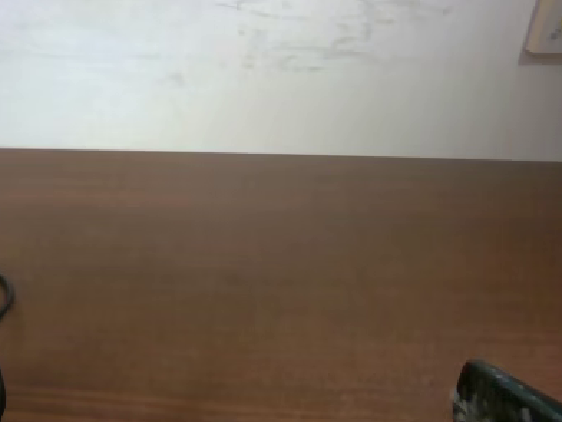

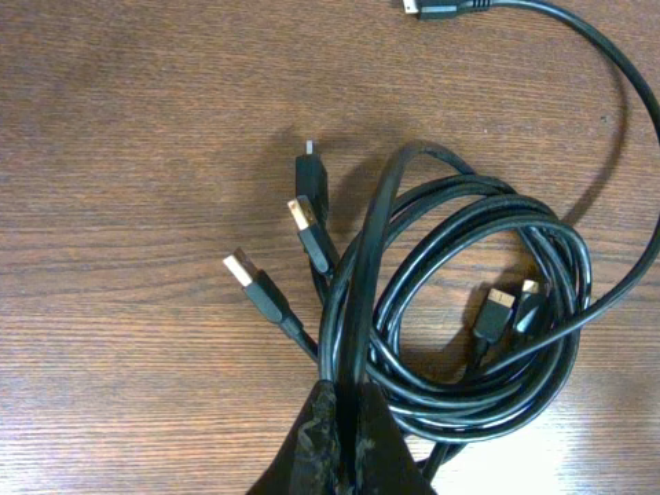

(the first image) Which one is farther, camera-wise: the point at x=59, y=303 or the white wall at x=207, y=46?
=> the white wall at x=207, y=46
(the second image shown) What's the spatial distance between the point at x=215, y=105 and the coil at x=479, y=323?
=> 16.6cm
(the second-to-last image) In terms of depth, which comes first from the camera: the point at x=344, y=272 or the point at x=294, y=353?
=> the point at x=294, y=353
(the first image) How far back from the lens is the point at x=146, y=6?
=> 53.3cm
